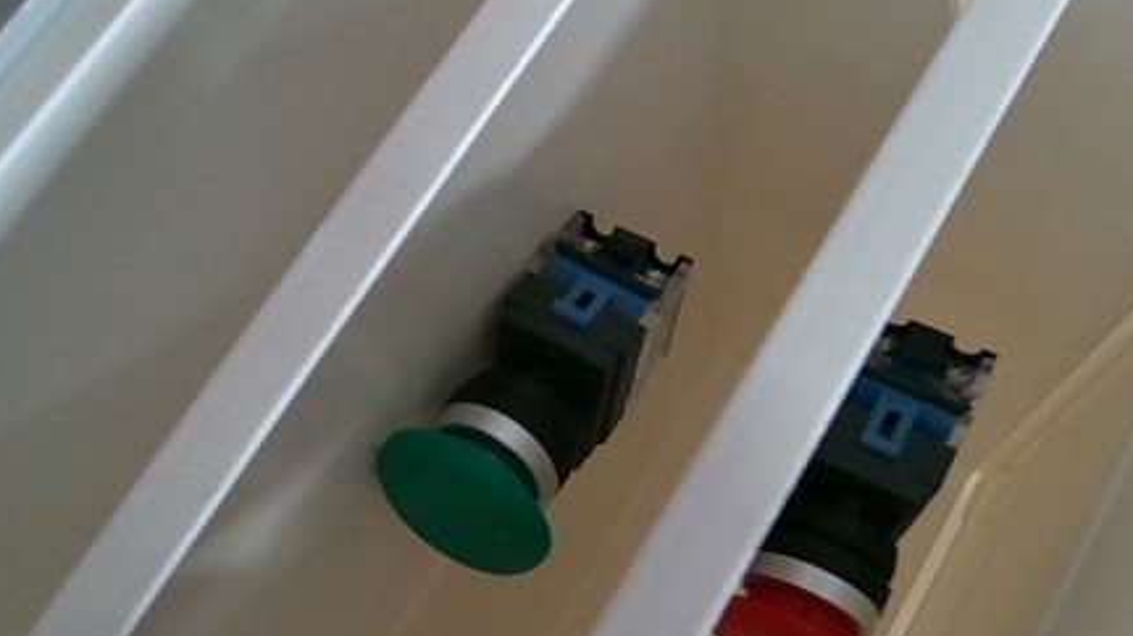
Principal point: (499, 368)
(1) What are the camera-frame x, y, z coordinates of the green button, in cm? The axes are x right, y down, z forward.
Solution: -0.5, 2.3, 19.5
